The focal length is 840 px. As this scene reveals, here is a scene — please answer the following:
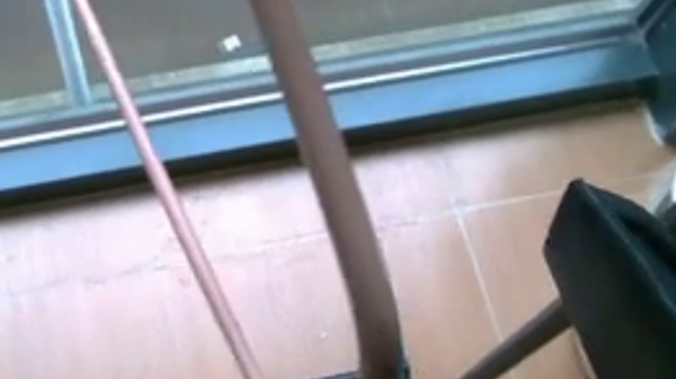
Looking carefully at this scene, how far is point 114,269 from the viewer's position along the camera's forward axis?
1195 millimetres

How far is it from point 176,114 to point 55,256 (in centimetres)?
28.3

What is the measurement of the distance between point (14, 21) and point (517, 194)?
78.7 cm

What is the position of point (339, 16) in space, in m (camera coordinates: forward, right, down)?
(1.207, -0.005, -0.238)

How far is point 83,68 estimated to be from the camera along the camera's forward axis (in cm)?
114.3

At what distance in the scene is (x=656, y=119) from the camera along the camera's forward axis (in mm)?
1447

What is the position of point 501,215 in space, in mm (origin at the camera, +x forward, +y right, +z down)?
(1340, 238, 42)

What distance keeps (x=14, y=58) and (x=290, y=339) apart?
1.771 ft

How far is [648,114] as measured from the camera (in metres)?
1.467

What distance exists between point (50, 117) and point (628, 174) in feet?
2.935

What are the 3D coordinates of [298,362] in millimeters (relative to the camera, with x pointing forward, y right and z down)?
(1169, -59, 241)

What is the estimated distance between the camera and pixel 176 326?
3.830 ft

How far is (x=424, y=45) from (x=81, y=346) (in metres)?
0.688

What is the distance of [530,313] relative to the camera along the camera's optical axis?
1.271 m

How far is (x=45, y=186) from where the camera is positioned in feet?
3.909

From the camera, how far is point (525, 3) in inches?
51.93

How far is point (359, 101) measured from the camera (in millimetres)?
1331
